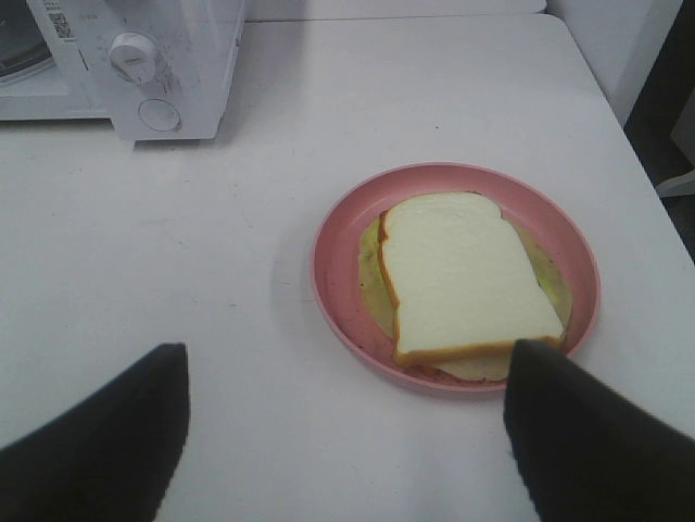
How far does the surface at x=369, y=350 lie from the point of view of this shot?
38.6 cm
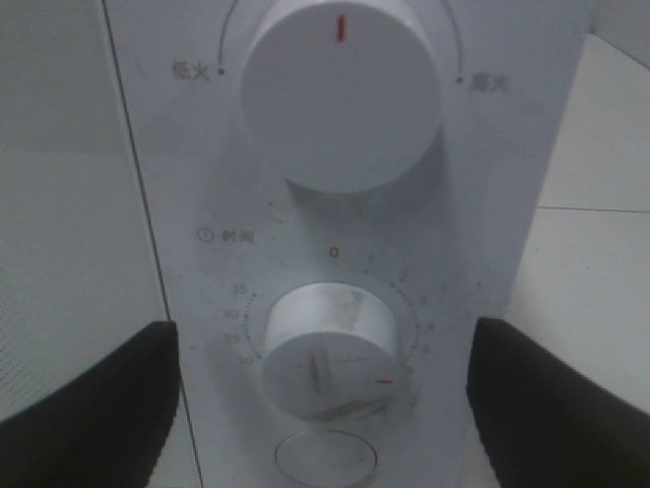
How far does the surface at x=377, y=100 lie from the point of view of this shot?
9.0 cm
